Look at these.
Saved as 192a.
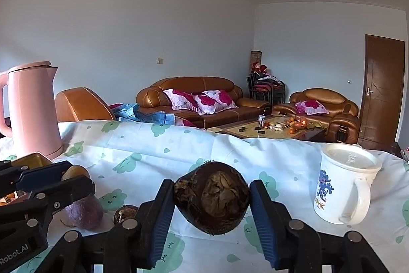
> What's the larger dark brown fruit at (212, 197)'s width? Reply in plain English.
Roughly 4.0 cm.
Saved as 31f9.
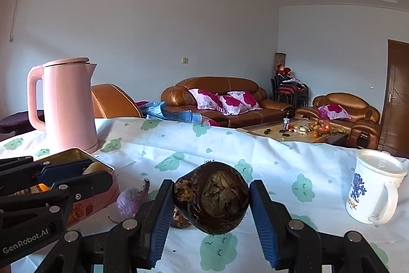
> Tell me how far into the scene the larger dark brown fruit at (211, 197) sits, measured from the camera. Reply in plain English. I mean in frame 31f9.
10.4 cm.
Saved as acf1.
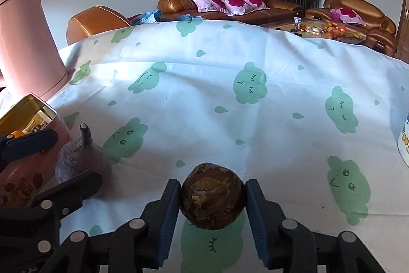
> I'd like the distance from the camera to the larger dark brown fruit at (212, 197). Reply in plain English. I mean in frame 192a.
It's 10.4 cm away.
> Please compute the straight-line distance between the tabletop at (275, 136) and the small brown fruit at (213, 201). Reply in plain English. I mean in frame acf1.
Straight line: 11.0 cm.
